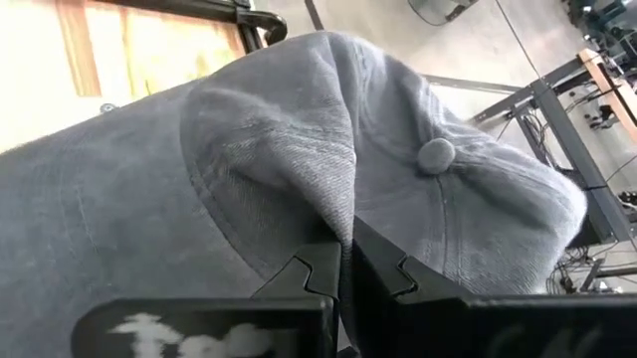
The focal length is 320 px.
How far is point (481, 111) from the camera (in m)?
2.725
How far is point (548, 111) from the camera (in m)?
2.343
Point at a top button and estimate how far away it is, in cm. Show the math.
Pixel: (436, 154)
Opposite edges: (417, 156), (455, 156)
Span in the image = 455 − 417 = 38 px
Real span ≈ 1.4 cm
Distance = focal length × real span / span in the image = 320 × 1.4 / 38 = 11.8 cm
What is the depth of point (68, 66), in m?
0.325
